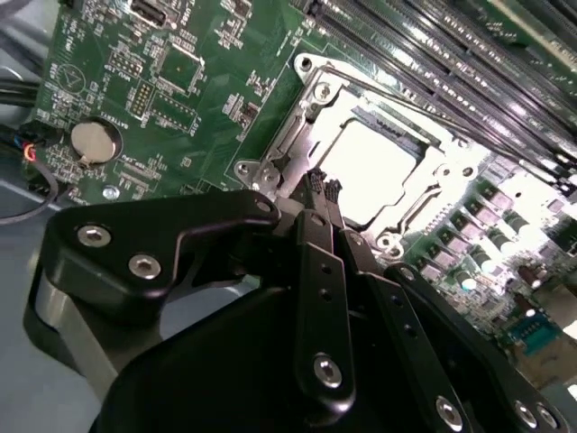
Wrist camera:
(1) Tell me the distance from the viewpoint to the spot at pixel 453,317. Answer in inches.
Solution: Roughly 4.1 in
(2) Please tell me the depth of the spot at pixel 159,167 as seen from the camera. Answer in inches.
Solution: Roughly 6.9 in
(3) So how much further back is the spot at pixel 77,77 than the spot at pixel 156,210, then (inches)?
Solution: Roughly 2.6 in
